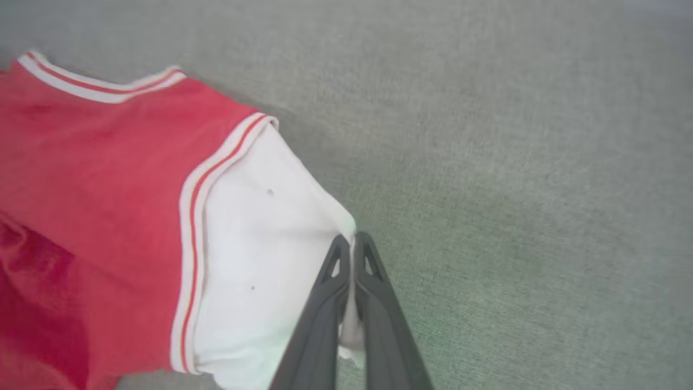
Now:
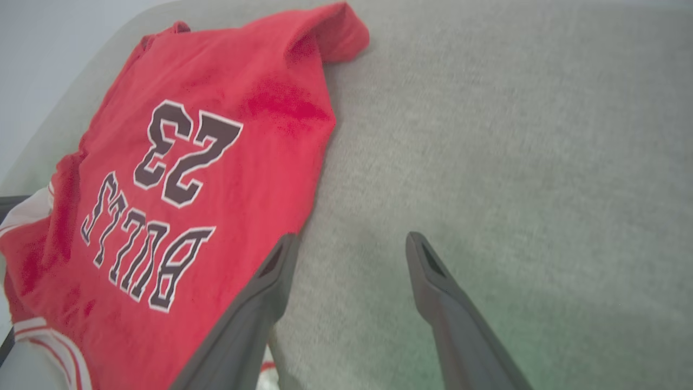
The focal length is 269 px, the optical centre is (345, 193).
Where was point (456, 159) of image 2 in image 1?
[366, 193]
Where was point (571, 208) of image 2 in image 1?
[463, 242]
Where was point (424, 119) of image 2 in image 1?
[335, 145]
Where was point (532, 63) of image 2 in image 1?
[444, 77]
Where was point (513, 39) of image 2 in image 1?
[428, 44]
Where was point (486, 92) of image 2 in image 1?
[397, 114]
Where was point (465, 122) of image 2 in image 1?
[376, 150]
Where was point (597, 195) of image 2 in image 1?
[486, 229]
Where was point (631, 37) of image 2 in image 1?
[542, 47]
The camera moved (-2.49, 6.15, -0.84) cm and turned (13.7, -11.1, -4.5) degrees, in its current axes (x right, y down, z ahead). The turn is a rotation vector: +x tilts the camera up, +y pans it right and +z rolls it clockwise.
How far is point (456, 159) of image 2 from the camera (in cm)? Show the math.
In image 1: (366, 193)
Lens distortion: small
Without the rotation = (366, 193) rotated by (-13.7, 11.1, 4.5) degrees = (419, 264)
Disparity in y = 264 − 159 = 105 px
Pixels from centre = 264 − 193 = 71 px
Depth = (focal length × move down − pixels from centre × move ahead) ÷ disparity = (269 × 6.15 − 71 × (-0.84)) ÷ 105 = (1654.35 − (-59.64)) ÷ 105 = 1713.99 ÷ 105 = 16.3 cm
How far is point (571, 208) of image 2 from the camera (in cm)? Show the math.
In image 1: (463, 242)
Lens distortion: small
Without the rotation = (463, 242) rotated by (-13.7, 11.1, 4.5) degrees = (538, 338)
Disparity in y = 338 − 208 = 130 px
Pixels from centre = 338 − 193 = 145 px
Depth = (focal length × move down − pixels from centre × move ahead) ÷ disparity = (269 × 6.15 − 145 × (-0.84)) ÷ 130 = (1654.35 − (-121.8)) ÷ 130 = 1776.15 ÷ 130 = 13.7 cm
